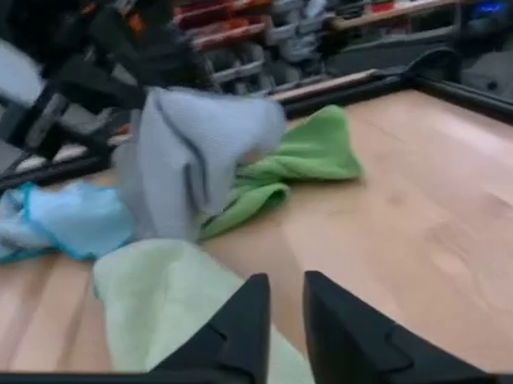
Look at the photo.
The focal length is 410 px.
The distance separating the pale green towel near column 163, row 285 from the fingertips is 22.6cm.
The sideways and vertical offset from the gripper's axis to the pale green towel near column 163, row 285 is 7.5cm left and 10.6cm down.
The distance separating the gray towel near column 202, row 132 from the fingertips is 18.4cm.
